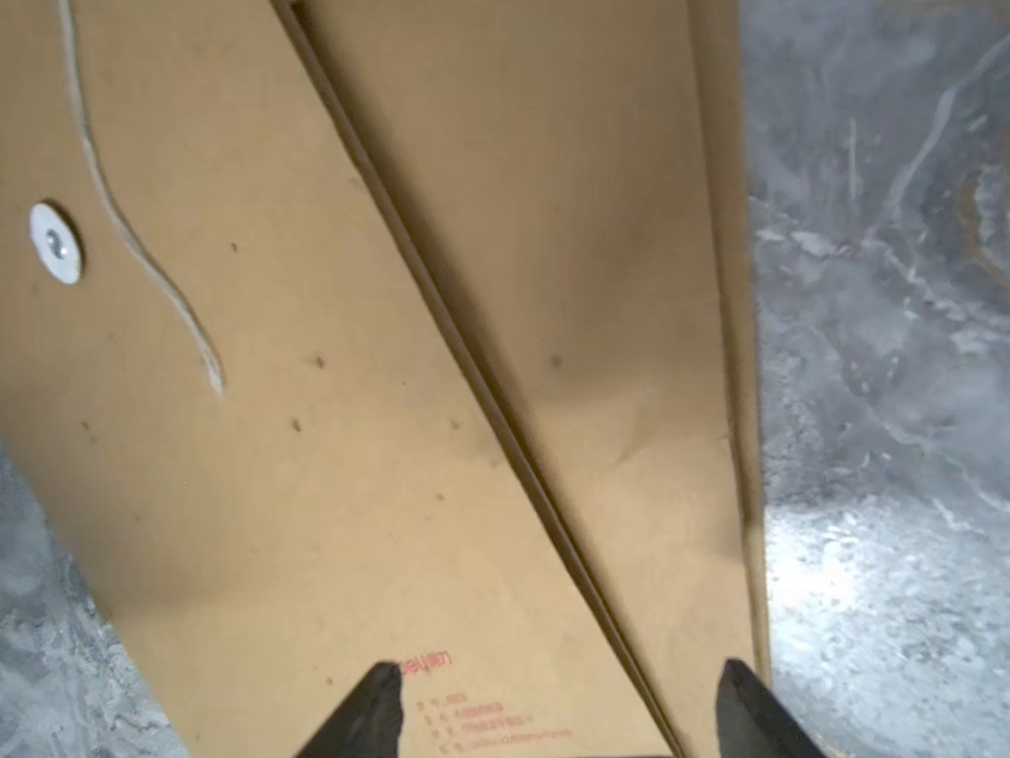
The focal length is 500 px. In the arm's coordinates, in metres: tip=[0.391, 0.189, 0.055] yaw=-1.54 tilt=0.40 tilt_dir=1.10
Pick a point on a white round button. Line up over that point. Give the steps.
White round button: at (58, 244)
Going straight down, the gripper lands at: (618, 571)
Error right in the image ≈ -0.201 m
Error up in the image ≈ 0.077 m
Image right, in the arm's axes = (cos(yaw), sin(yaw)) = (cos(-1.54), sin(-1.54)) = (0.031, -1.000)
Image up, in the arm's axes = (-sin(yaw), cos(yaw)) = (1.000, 0.031)
Move = error right * image right + error up * image up = -0.201 * (0.031, -1.000) + 0.077 * (1.000, 0.031) = (0.071, 0.203) m
Goal = tip + move = (0.391, 0.189) + (0.071, 0.203) = (0.462, 0.392) m
Length of the move = sqrt(0.071^2 + 0.203^2) = 0.215 m
Lined up before the move (within 0.02 m)? 0.215 >= 0.02, so no
